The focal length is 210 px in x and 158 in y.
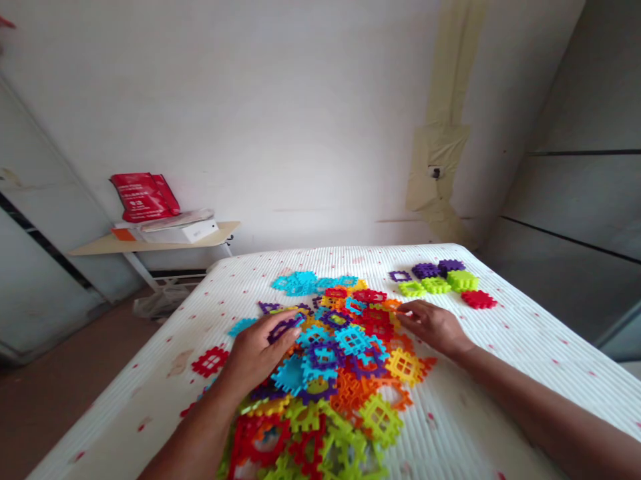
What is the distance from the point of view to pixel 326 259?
68.7 cm

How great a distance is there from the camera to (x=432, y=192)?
120.6cm

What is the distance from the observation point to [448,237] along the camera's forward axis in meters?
1.33

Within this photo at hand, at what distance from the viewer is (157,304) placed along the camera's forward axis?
1.33 m

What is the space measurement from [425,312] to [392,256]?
13.75 inches

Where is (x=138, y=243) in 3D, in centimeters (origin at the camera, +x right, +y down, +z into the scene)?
(-106.5, 3.0, 129.0)

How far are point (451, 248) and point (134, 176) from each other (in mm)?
1584

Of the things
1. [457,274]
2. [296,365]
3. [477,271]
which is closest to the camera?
[296,365]

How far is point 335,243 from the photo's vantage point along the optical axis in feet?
4.82

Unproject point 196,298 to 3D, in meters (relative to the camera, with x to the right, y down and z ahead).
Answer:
(-0.322, 0.202, 0.572)

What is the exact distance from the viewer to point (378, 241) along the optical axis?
141.3 centimetres

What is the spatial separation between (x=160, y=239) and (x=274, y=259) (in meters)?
0.84

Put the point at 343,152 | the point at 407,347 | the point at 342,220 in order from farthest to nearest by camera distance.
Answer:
the point at 342,220 → the point at 343,152 → the point at 407,347

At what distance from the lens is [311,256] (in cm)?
71.5

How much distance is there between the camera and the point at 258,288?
1.911 ft

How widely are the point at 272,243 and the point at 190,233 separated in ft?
1.71

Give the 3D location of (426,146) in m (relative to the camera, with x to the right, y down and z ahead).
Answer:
(0.560, -0.654, 1.070)

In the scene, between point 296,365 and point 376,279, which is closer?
point 296,365

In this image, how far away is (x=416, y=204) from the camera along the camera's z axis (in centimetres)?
125.9

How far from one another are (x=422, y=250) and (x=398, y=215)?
70.2 centimetres

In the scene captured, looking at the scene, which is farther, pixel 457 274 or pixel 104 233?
pixel 104 233

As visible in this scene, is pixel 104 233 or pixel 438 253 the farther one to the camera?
pixel 104 233

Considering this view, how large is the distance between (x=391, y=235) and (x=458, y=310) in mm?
999
